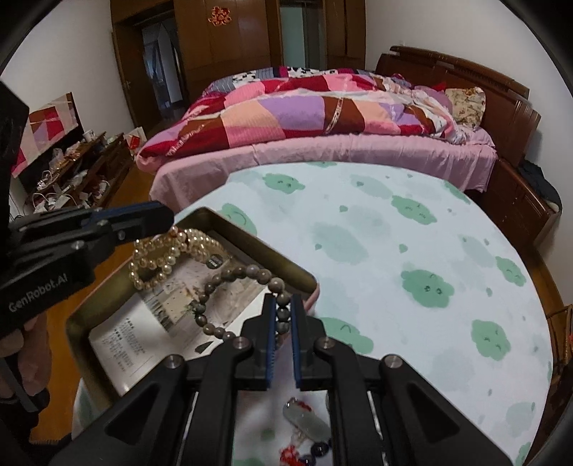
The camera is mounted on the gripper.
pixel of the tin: (201, 219)
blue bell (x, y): Not visible.
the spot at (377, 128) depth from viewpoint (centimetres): 78.0
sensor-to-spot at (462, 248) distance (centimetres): 21.1
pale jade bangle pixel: Can't see any pale jade bangle.
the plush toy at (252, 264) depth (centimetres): Not in the image.
